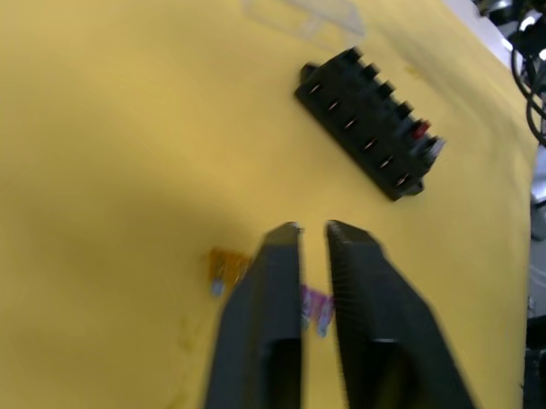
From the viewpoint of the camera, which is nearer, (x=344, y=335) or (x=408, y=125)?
(x=344, y=335)

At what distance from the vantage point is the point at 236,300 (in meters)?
0.067

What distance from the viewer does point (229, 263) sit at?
0.152m

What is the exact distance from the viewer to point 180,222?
0.152m

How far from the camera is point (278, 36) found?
250 mm

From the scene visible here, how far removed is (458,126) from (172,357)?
325mm

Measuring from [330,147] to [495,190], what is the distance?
0.190 metres

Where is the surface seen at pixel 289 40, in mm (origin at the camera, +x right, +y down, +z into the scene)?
(12, -120, 254)

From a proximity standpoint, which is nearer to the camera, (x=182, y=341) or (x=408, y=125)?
(x=182, y=341)

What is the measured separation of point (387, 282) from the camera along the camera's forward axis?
0.069 metres

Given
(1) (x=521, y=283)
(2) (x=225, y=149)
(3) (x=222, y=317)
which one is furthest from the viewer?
(1) (x=521, y=283)

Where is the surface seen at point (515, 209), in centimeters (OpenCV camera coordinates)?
(22.6, 0.5, 31.9)

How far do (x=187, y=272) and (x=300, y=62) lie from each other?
0.577ft

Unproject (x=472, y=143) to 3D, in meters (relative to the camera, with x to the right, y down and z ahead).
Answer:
(0.194, -0.060, 0.334)

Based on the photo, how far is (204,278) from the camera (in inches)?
5.75

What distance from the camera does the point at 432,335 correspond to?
0.204 ft

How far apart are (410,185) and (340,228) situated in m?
0.149

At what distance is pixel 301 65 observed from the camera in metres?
0.249

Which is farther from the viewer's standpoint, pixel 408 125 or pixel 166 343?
pixel 408 125

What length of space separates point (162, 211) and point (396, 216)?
0.490 ft

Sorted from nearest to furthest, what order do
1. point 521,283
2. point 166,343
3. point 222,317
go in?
point 222,317 → point 166,343 → point 521,283

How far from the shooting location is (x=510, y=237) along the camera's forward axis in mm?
292

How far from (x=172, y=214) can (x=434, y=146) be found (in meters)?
0.173
